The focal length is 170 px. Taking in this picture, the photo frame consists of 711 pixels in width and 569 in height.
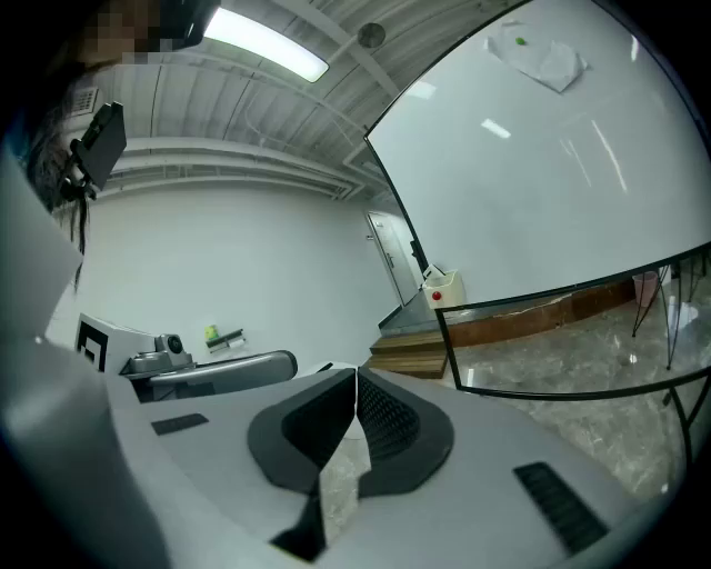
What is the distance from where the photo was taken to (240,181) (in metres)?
1.570

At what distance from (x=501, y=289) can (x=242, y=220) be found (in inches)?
82.80

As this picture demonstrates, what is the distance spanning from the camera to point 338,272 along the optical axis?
226.0 cm

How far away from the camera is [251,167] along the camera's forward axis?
1.373 metres

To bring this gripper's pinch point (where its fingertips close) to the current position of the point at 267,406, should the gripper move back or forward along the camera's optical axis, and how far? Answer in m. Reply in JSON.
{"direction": "back", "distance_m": 0.051}

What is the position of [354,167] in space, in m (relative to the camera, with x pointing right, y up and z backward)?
(-0.012, 1.690, -2.135)

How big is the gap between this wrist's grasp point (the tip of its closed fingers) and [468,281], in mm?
627

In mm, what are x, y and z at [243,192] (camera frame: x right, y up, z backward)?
(-1290, 1053, -1580)

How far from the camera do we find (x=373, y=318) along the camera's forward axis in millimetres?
2480

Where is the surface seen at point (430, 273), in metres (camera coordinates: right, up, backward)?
(0.293, 0.040, -0.624)

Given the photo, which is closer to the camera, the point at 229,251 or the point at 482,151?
the point at 482,151

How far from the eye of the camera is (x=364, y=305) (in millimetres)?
2433

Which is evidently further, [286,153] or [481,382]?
[286,153]

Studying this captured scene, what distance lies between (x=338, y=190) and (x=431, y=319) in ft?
8.102

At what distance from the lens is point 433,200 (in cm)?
56.5

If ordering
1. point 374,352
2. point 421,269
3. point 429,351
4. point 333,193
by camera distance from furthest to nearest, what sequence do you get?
point 333,193
point 374,352
point 429,351
point 421,269

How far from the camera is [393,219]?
13.703 ft

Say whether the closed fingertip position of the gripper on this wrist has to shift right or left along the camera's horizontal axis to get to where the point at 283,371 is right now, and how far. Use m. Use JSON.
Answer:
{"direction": "left", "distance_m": 0.051}

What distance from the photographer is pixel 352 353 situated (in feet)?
6.594

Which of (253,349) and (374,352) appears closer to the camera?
(253,349)

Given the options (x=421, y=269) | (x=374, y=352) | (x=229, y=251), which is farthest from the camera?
(x=374, y=352)

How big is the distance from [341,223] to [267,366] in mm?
2734

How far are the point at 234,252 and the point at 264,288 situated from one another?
453mm

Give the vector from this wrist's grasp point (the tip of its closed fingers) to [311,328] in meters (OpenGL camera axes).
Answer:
(-0.467, -0.424, -1.628)

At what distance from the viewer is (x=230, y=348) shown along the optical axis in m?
1.118

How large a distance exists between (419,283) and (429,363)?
2798 millimetres

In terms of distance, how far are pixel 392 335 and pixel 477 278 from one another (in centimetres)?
198.2
